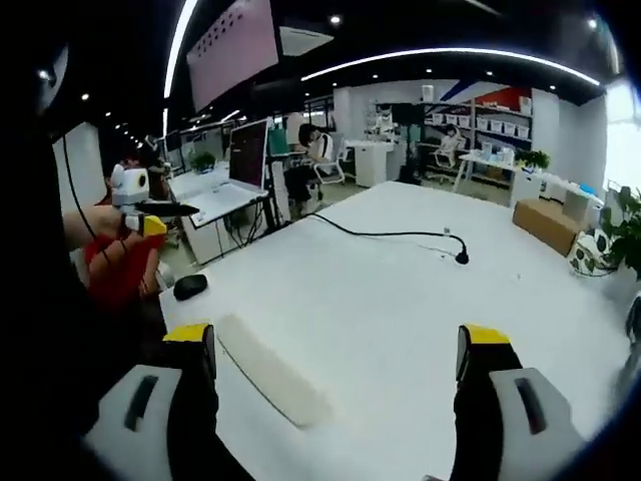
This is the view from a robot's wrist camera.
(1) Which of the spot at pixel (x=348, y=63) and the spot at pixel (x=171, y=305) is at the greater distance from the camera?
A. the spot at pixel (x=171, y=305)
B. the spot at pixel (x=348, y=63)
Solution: B
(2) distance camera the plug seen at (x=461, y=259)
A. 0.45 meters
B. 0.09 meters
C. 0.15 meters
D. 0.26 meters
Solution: A
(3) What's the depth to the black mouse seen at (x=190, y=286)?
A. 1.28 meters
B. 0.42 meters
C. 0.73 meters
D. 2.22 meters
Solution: B
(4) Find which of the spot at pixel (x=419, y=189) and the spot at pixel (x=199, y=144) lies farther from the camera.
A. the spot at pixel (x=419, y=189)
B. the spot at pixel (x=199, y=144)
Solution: B
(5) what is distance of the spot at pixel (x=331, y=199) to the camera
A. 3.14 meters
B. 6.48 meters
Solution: A
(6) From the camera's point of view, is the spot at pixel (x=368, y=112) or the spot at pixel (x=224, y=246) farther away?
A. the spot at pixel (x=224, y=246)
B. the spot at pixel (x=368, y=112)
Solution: B
